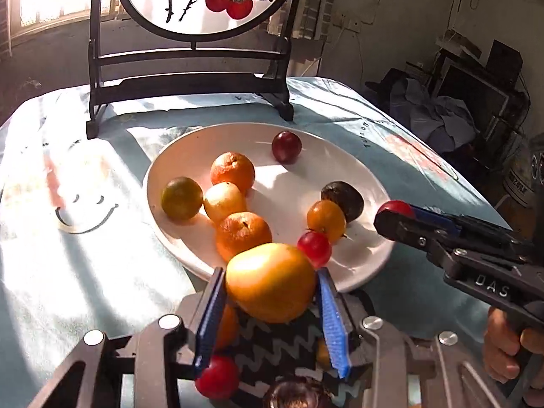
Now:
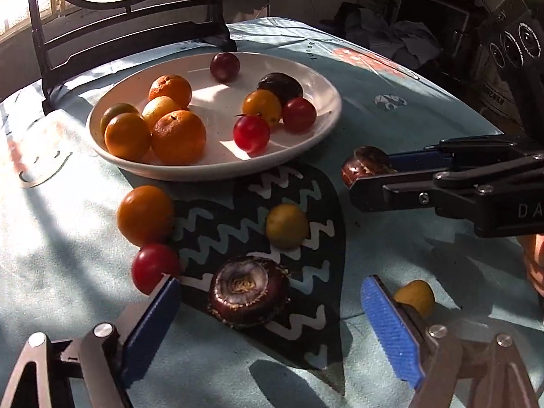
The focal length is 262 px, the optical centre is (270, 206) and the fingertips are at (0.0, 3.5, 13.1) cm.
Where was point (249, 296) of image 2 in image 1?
out of view
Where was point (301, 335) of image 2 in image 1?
out of view
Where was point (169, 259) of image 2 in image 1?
[234, 373]
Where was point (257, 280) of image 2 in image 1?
[309, 401]
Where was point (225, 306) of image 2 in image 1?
out of view
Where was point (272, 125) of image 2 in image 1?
[332, 240]
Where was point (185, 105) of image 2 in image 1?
[247, 190]
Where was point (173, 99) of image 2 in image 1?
[240, 189]
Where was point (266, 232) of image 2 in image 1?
[316, 354]
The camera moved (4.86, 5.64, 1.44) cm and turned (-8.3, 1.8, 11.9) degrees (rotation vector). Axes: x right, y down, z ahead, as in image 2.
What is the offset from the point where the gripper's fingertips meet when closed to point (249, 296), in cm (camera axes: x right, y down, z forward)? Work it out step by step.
Match in image 1: out of view, so can't triangulate
Estimated depth ≈ 12.1 cm
Right of the camera ≈ -1.0 cm
Down from the camera ≈ 4.4 cm
Offset = (right, down, depth) - fingertips = (-1.0, 4.4, 12.1) - (0.0, 3.5, 13.1) = (-1.0, 0.9, -1.0) cm
Between the fingers? yes
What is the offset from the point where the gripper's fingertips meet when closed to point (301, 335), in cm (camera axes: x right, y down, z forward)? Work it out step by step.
Match in image 1: out of view, so can't triangulate
Estimated depth ≈ 12.9 cm
Right of the camera ≈ 1.7 cm
Down from the camera ≈ 7.0 cm
Offset = (right, down, depth) - fingertips = (1.7, 7.0, 12.9) - (0.0, 3.5, 13.1) = (1.7, 3.5, -0.2) cm
Between the fingers? no
